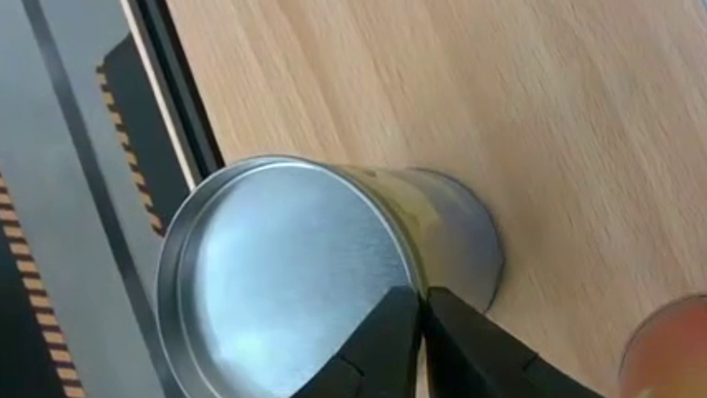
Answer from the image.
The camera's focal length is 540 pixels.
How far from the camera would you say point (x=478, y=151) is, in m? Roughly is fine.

0.20

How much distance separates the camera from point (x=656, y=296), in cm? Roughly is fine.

17

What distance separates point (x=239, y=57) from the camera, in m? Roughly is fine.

0.25

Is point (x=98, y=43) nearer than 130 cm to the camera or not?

no

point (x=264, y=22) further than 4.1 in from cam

yes

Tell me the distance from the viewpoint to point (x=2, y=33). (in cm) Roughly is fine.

186

